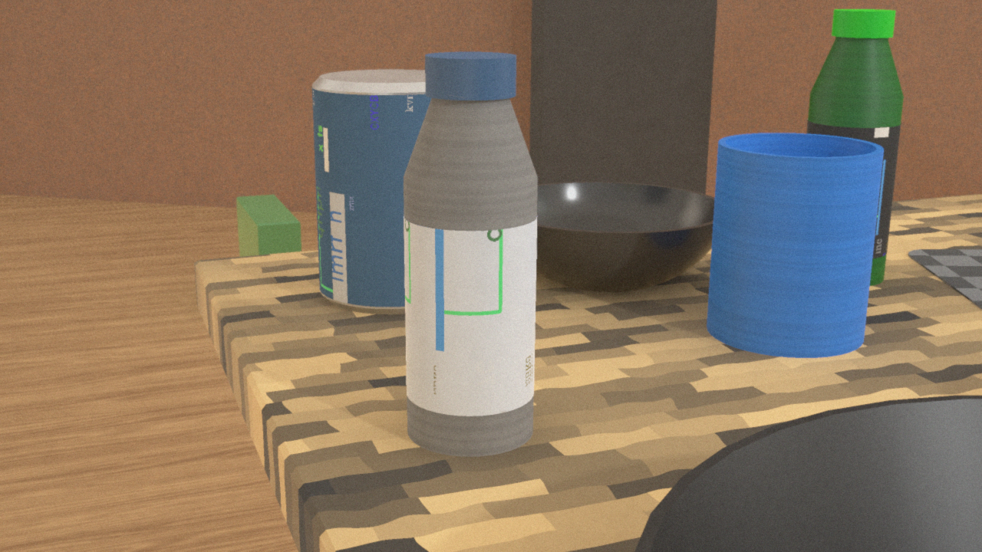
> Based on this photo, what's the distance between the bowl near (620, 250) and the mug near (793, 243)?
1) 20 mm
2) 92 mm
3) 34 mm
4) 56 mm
2
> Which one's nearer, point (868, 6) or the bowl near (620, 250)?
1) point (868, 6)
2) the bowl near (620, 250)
2
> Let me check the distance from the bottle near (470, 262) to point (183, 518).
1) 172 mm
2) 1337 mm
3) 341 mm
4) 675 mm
2
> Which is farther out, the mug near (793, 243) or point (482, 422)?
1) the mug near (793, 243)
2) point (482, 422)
1
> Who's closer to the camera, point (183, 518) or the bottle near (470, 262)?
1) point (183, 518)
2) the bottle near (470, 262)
2
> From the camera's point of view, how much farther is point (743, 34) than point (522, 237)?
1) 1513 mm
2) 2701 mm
2
